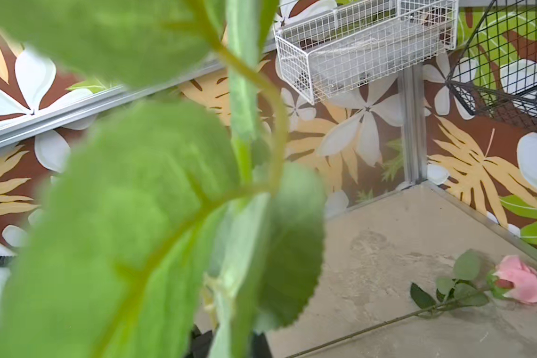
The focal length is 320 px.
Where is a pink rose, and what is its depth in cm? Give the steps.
Position in the image: (516, 280)
Opposite edges: (508, 297), (532, 268)
Apparent size = sqrt((532 - 508)**2 + (297 - 268)**2) = 38 px
Real size ~ 5.0 cm
Depth = focal length * real size / apparent size = 320 * 5.0 / 38 = 42.1 cm
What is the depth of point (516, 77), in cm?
49.3
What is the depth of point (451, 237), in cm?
60.0
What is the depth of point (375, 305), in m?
0.531
